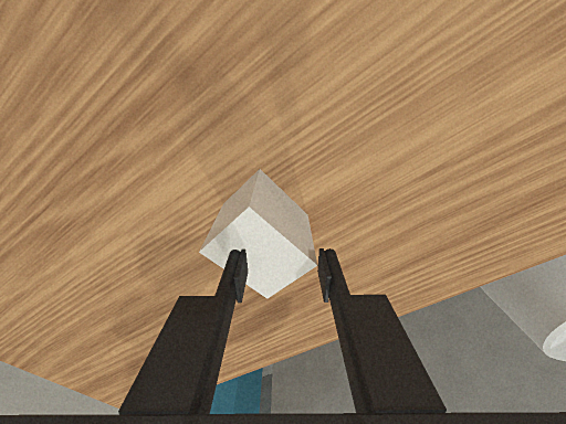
At what distance from the camera does the block located at (263, 235) appear? -> Approx. 10.2 cm
Let me know the depth of pixel (449, 404). -> Approx. 38.7 cm
How far does the camera sit from pixel (93, 338)? -> Approx. 22.8 cm
Let me know the depth of pixel (527, 36). -> Approx. 10.6 cm
whats closer to the camera pixel (67, 120) or pixel (139, 232) -> Pixel (67, 120)
